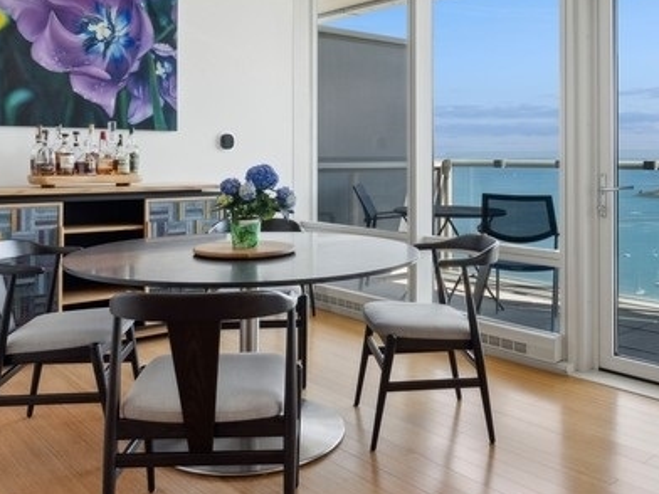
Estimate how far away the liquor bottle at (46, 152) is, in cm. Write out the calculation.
Edge pixels: (44, 126), (44, 178)
Actual size ≈ 29.7 cm
Apparent size = 178 − 126 = 52 px
Focal length ≈ 670 px
Depth = focal length × actual size ÷ apparent size = 670 × 29.7 ÷ 52 = 382.7 cm
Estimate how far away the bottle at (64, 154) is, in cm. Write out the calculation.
Edge pixels: (64, 128), (64, 176)
Actual size ≈ 27.5 cm
Apparent size = 176 − 128 = 48 px
Depth = focal length × actual size ÷ apparent size = 670 × 27.5 ÷ 48 = 383.9 cm
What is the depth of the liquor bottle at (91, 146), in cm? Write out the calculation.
Edge pixels: (92, 124), (90, 174)
Actual size ≈ 29.6 cm
Apparent size = √((92 − 90)² + (174 − 124)²) = 50 px
Depth = focal length × actual size ÷ apparent size = 670 × 29.6 ÷ 50 = 396.6 cm
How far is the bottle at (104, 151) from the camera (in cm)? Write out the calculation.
Edge pixels: (104, 128), (104, 174)
Actual size ≈ 27.9 cm
Apparent size = 174 − 128 = 46 px
Depth = focal length × actual size ÷ apparent size = 670 × 27.9 ÷ 46 = 406.4 cm
